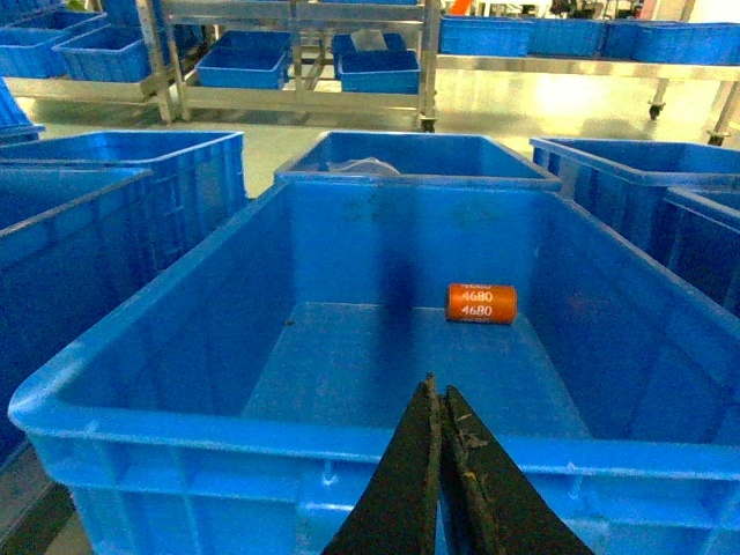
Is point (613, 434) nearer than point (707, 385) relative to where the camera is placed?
No

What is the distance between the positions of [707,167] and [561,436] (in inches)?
32.36

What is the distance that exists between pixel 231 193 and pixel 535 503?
0.931 m

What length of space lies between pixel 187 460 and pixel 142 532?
0.048 meters

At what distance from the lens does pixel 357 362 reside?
495mm

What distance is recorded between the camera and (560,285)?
48.2cm

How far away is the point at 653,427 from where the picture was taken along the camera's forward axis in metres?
0.297

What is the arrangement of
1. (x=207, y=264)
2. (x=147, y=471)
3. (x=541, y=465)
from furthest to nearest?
(x=207, y=264), (x=147, y=471), (x=541, y=465)

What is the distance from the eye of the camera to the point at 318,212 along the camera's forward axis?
0.549m

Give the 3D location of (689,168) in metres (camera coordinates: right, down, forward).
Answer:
(0.656, -0.253, 0.974)

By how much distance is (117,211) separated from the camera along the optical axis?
50.4cm

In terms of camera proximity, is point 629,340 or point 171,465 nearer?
point 171,465

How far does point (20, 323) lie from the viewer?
0.362 m

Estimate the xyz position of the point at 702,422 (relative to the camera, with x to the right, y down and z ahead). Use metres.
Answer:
(0.177, 0.073, 0.252)

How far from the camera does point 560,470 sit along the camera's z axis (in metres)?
0.145

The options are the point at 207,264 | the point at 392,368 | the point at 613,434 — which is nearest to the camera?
the point at 207,264

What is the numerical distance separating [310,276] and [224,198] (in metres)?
0.400

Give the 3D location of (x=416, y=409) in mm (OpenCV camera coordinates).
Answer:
(7, 23, 89)

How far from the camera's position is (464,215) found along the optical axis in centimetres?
54.5

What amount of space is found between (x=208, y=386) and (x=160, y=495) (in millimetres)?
152

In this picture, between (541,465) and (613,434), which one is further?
(613,434)

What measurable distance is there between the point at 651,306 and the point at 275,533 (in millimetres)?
271

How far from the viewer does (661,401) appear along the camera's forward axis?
11.44 inches
